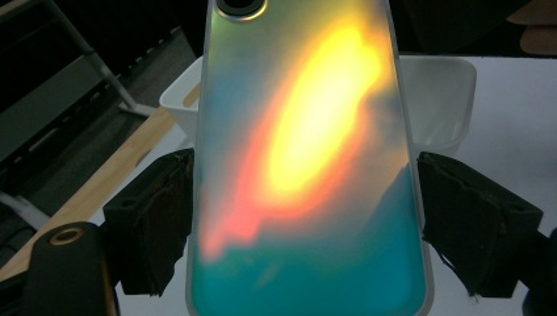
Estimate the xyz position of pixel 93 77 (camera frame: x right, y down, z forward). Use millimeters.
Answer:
(-1010, -445, 1548)

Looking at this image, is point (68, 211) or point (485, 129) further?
point (68, 211)

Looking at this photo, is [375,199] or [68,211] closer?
[375,199]

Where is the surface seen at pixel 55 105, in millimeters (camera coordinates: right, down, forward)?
(-1122, -264, 1425)

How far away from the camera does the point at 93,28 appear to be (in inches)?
73.83

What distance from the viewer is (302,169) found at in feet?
0.292

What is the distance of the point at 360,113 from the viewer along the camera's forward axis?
0.094m

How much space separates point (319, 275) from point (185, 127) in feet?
0.840

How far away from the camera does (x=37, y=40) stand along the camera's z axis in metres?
1.447

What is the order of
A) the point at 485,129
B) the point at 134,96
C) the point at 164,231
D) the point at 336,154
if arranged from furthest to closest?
the point at 134,96, the point at 485,129, the point at 336,154, the point at 164,231

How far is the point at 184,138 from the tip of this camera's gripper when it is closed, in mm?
324

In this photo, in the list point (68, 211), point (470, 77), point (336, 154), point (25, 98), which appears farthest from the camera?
point (25, 98)

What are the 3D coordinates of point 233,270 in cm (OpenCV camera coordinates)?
(-1.3, 3.1, 8.0)

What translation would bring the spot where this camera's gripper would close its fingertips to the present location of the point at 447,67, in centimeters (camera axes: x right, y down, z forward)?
(12.5, -8.0, 11.3)

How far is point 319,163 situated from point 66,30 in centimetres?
175.8

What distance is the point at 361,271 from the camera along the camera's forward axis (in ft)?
0.272

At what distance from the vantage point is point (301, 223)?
0.277 ft

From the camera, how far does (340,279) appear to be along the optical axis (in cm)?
8.3

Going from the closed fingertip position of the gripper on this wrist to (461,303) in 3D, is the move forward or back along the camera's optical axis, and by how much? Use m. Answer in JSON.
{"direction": "forward", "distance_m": 0.086}

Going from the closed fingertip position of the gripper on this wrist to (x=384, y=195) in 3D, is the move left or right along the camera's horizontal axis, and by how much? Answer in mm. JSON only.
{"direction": "right", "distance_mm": 22}

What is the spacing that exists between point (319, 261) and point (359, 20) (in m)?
0.085

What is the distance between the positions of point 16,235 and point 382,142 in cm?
178.9

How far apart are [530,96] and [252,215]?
1.164ft

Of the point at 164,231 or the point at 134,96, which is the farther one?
the point at 134,96

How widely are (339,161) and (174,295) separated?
236 millimetres

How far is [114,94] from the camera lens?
1965 mm

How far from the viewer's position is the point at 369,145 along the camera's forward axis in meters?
0.091
